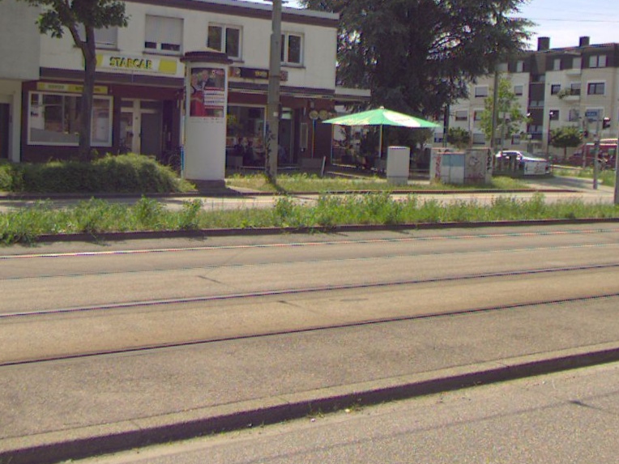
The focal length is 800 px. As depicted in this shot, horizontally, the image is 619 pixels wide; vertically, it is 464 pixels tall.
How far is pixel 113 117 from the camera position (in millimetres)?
31807

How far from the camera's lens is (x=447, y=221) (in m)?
15.7

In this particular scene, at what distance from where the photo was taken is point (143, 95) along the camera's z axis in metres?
33.6

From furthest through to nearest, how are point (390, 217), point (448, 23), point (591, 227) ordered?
point (448, 23)
point (591, 227)
point (390, 217)

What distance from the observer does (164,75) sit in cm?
3092

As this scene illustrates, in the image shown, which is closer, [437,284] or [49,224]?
[437,284]

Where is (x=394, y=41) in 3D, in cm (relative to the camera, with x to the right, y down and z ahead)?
(476, -1051, 4628)

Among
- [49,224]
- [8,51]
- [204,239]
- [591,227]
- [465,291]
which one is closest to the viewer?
[465,291]

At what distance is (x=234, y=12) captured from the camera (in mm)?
32594

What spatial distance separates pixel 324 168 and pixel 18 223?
24.5 metres

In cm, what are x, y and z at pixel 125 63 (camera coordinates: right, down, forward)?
(-709, -621, 2974)

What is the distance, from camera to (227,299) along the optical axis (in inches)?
295

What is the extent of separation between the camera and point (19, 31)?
26839 millimetres

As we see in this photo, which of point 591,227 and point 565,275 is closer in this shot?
point 565,275

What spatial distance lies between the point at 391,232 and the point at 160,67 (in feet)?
63.8

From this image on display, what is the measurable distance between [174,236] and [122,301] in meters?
4.41

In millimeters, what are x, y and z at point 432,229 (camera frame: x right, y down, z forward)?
(2111, -60, 14604)

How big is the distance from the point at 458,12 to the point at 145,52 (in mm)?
24069

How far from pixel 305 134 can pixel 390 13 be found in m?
9.63

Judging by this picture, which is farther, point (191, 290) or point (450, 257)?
point (450, 257)

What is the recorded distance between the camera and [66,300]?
22.9ft

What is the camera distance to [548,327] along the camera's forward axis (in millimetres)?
7328

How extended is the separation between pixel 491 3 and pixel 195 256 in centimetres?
4593
